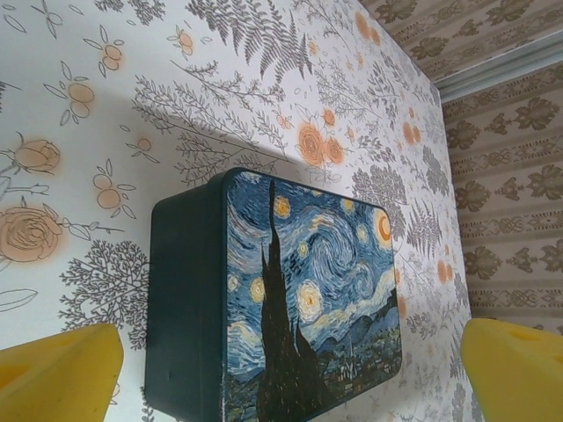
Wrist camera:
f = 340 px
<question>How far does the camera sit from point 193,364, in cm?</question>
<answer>Around 15.7 centimetres</answer>
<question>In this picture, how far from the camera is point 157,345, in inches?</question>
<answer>Around 7.2 inches</answer>
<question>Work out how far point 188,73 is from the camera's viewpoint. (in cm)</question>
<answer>Around 25.0 centimetres</answer>
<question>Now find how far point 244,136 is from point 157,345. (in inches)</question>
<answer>Around 6.7 inches</answer>
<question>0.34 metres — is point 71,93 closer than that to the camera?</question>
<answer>Yes</answer>
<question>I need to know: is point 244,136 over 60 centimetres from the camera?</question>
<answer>No</answer>
